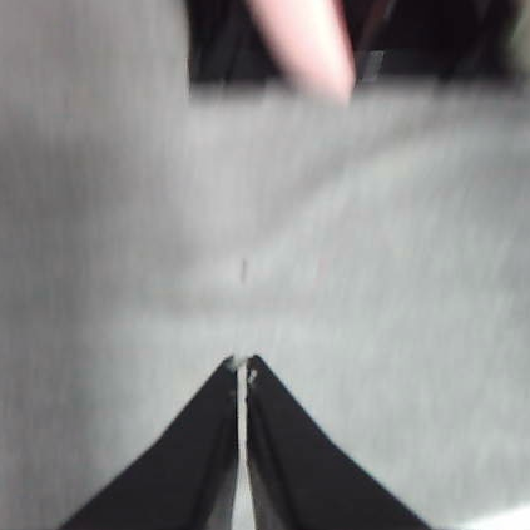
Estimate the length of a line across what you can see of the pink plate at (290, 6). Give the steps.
Physical size ≈ 3.3 cm
Edges: (258, 27), (340, 5)
Apparent size = √((340 − 258)² + (27 − 5)²) = 85 px
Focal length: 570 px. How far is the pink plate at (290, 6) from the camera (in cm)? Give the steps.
Depth = focal length × physical size / apparent size = 570 × 3.3 / 85 = 22.1 cm
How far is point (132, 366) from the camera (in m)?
0.267
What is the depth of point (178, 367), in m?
0.273
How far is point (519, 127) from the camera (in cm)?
37.2
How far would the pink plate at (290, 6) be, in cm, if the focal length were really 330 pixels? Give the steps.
Depth = focal length × physical size / apparent size = 330 × 3.3 / 85 = 12.8 cm
